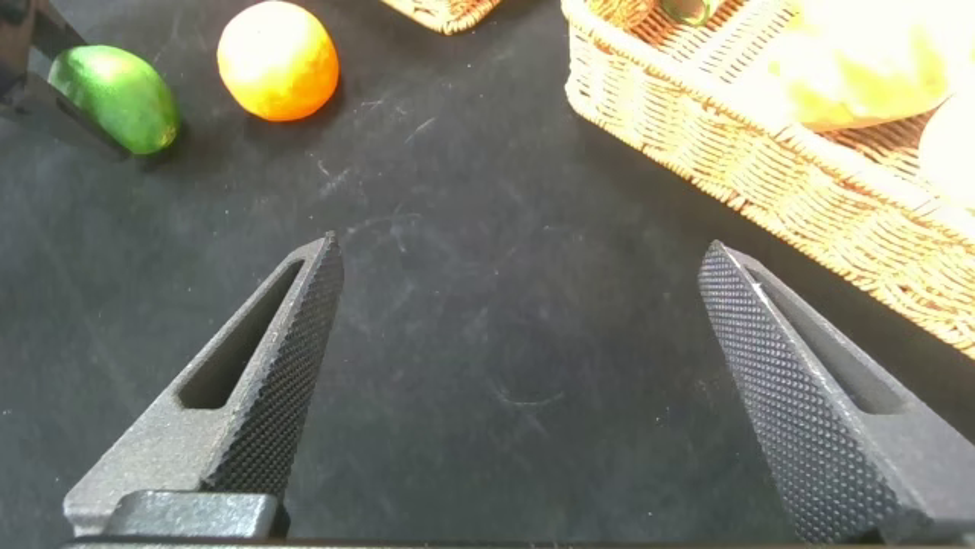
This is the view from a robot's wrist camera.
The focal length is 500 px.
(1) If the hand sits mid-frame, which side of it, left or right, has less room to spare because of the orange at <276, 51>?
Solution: left
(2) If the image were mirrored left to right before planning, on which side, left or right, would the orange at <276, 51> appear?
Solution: right
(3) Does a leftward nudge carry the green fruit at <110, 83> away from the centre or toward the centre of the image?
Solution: away from the centre
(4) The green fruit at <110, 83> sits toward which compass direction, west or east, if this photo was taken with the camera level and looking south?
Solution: east
